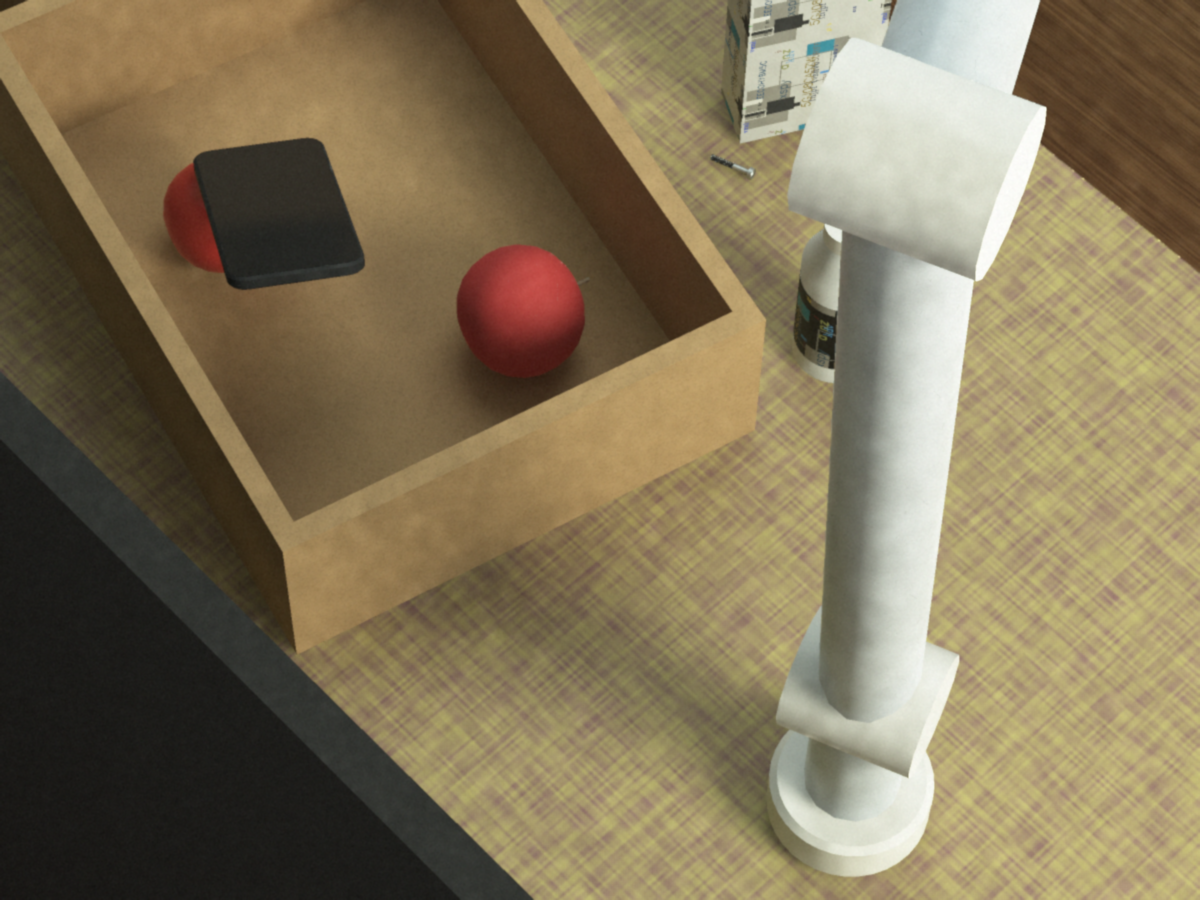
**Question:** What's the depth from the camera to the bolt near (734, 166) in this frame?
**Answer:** about 2.12 meters

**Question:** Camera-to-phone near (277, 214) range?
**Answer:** about 1.96 meters

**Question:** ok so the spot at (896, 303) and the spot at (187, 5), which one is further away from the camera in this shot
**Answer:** the spot at (187, 5)

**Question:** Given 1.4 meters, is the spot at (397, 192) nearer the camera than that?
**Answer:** no

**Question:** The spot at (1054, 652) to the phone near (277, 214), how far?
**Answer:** about 0.50 meters

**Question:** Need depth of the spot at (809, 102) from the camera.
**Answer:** about 2.11 meters

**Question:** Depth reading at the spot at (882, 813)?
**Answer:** about 1.87 meters

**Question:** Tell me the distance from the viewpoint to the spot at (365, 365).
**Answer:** about 2.04 meters

